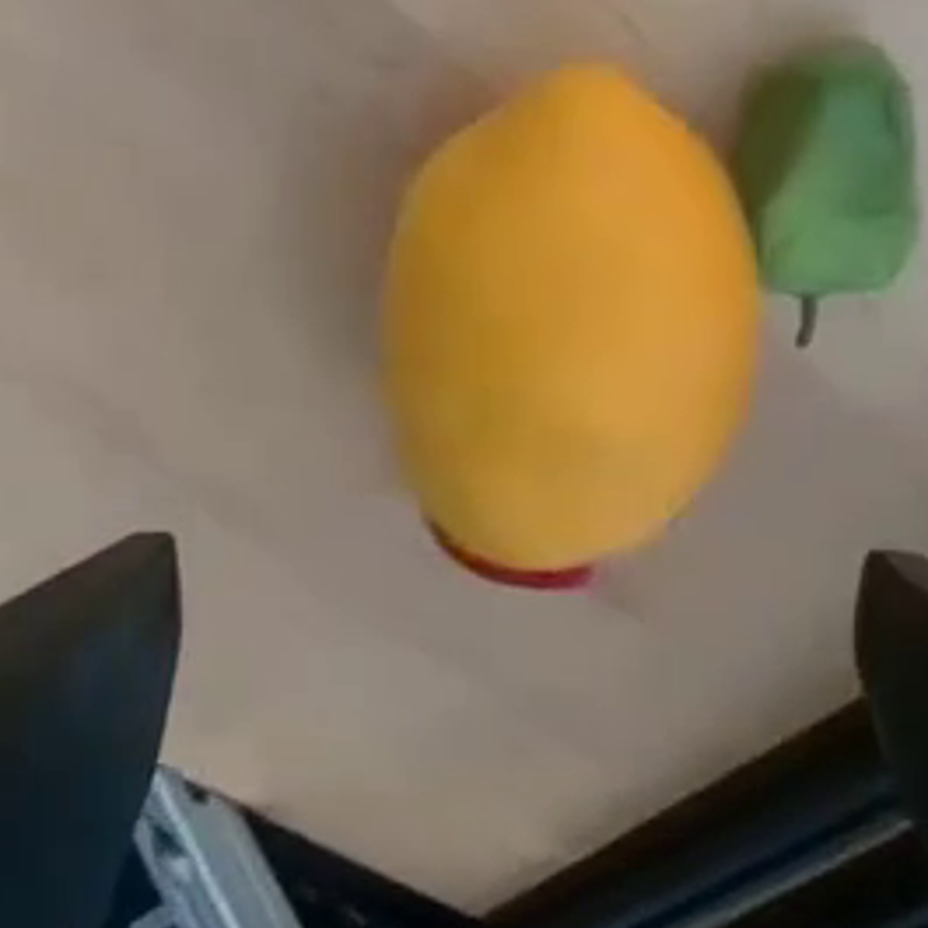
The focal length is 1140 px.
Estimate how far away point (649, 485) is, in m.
0.16
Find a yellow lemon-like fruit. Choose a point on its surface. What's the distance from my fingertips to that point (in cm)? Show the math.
Where the fingertips would meet: pixel (536, 588), depth ≈ 10.9 cm
Yellow lemon-like fruit: pixel (572, 302), depth ≈ 15.0 cm
Ahead = object depth − fingertip depth = 15.0 − 10.9 = 4.1 cm
Right of the fingertips ≈ 0.9 cm
Down from the fingertips ≈ -3.1 cm
Total distance = √(ahead² + right² + down²) = √(4.1² + 0.9² + (-3.1)²) = 5.2 cm
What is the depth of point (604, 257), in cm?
15.0
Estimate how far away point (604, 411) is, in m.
0.15
